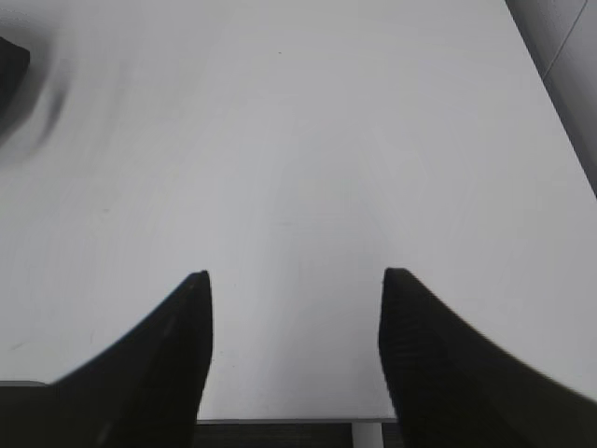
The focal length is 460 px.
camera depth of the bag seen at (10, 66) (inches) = 17.3
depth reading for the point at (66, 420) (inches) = 2.4
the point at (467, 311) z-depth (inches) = 13.9
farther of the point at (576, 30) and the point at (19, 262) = point at (576, 30)
